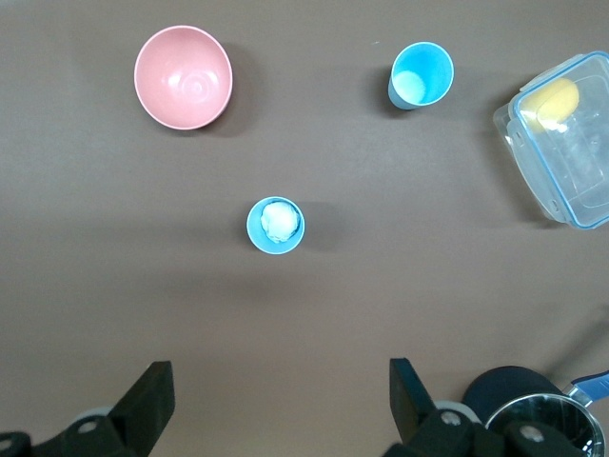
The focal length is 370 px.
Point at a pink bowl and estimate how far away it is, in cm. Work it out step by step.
Pixel: (183, 76)
Edges: (183, 26), (183, 129)
Span in the image = 129 - 26 = 103 px
Physical span ≈ 13.6 cm
Distance from the camera = focal length × physical span / span in the image = 370 × 13.6 / 103 = 48.9 cm
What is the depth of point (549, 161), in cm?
47.9
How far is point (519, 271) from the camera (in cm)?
56.3
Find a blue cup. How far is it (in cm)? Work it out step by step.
Pixel: (423, 69)
Edges: (421, 42), (421, 106)
Span in the image = 106 - 42 = 64 px
Physical span ≈ 9.0 cm
Distance from the camera = focal length × physical span / span in the image = 370 × 9.0 / 64 = 52.0 cm
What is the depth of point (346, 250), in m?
0.570
